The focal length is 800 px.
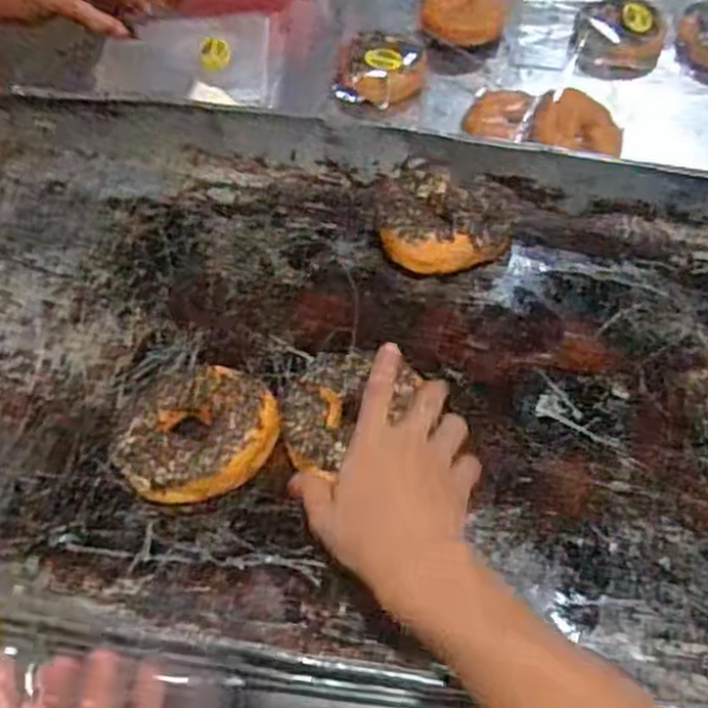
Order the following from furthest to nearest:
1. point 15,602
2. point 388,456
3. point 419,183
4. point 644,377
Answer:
point 419,183 → point 644,377 → point 15,602 → point 388,456

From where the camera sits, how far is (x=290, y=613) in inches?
18.68

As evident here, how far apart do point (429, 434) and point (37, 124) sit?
1.367 feet

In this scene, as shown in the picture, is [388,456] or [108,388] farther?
[108,388]

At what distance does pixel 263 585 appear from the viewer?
48.4 centimetres

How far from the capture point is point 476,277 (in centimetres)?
59.5

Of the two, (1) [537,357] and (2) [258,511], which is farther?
(1) [537,357]

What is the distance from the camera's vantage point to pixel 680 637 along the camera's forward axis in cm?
46.5

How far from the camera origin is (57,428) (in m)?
0.556

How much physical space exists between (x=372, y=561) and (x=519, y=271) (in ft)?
0.908

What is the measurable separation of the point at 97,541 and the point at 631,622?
0.335 metres

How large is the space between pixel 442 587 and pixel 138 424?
0.237 metres

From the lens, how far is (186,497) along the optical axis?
49.8cm

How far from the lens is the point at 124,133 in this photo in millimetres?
658

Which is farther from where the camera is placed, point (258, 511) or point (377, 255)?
point (377, 255)

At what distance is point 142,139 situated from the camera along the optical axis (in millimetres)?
660

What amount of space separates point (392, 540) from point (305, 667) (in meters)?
0.080

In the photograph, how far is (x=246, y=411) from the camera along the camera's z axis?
0.512m

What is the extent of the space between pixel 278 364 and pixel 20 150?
290 mm

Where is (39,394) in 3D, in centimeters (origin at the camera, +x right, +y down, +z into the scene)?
(-21.6, 2.9, 57.1)

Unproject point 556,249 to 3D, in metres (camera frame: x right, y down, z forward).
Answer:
(0.157, -0.081, 0.614)

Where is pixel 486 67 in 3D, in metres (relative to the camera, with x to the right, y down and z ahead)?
(0.153, -0.327, 0.922)

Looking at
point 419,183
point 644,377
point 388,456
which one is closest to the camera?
point 388,456
